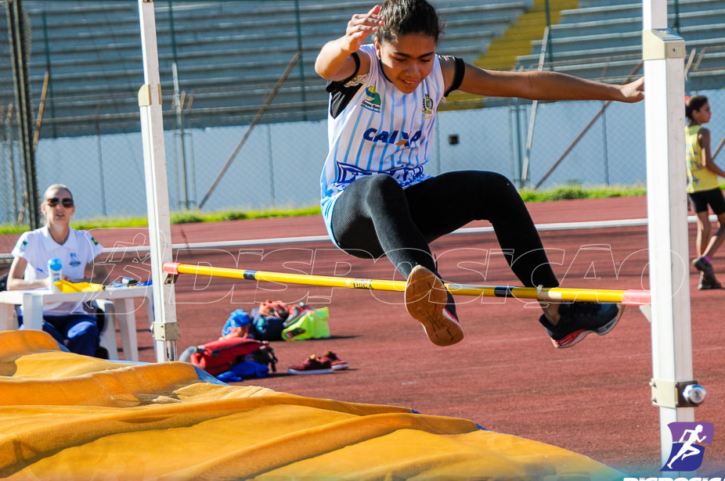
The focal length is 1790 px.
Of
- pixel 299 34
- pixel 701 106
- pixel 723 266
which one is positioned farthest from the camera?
pixel 299 34

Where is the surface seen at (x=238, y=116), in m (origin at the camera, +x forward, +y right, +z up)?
(27.12, -1.88, 1.87)

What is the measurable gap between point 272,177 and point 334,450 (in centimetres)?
2281

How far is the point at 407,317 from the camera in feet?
43.8

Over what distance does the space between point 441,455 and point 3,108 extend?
11.5 m

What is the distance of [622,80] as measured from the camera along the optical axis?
26234 mm

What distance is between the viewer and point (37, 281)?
30.0 feet

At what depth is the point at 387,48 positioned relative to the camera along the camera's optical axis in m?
4.97

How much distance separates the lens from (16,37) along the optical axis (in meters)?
13.1

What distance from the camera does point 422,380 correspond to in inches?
355

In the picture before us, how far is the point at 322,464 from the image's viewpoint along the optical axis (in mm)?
3933

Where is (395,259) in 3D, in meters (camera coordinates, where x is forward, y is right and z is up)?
(4.54, 0.08, -0.05)

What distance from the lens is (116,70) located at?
30.1 m

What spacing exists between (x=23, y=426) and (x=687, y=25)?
1043 inches

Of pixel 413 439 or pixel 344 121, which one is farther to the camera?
pixel 344 121

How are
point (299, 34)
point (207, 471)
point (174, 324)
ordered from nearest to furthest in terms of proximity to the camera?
1. point (207, 471)
2. point (174, 324)
3. point (299, 34)

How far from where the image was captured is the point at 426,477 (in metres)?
3.70

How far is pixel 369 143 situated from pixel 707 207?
29.0 feet

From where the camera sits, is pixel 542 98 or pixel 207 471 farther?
pixel 542 98

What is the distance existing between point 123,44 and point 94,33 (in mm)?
523

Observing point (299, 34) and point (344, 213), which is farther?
point (299, 34)

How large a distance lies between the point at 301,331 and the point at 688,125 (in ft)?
12.7

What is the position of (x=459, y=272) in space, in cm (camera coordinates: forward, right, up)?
(1718, 93, -31)
